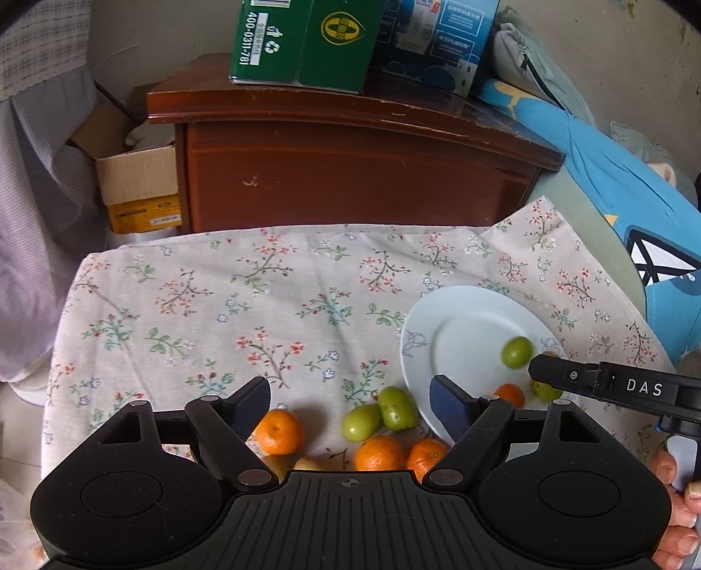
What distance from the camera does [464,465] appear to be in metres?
0.063

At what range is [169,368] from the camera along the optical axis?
0.226 meters

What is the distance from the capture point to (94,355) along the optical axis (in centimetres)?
20.9

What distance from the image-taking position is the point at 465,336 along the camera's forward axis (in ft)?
1.007

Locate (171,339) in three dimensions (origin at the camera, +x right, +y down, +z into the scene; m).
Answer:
(-0.151, 0.031, 0.243)

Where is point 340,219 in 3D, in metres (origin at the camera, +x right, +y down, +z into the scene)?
(-0.013, -0.095, 0.363)

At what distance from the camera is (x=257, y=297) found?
29.1 cm

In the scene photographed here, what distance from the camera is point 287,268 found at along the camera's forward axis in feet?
1.055

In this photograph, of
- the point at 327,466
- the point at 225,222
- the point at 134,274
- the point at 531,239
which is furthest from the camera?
the point at 531,239

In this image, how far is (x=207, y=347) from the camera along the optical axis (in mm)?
247

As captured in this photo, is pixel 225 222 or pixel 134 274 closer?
pixel 134 274

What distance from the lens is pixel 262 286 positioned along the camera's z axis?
0.299 meters

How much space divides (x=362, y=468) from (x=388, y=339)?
0.127m

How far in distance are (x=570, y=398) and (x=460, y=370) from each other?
0.428 ft

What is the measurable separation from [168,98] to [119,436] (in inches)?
9.87

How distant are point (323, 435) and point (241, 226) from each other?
22.9cm

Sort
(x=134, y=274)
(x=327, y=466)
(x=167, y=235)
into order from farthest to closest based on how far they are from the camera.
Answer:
(x=167, y=235)
(x=134, y=274)
(x=327, y=466)

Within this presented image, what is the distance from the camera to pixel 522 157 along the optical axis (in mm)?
334

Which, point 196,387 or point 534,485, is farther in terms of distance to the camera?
point 196,387

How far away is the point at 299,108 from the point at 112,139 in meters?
0.392

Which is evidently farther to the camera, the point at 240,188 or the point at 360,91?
the point at 240,188

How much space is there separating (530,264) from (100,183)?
0.611 metres

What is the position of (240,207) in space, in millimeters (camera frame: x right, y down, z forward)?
(-113, -97, 312)
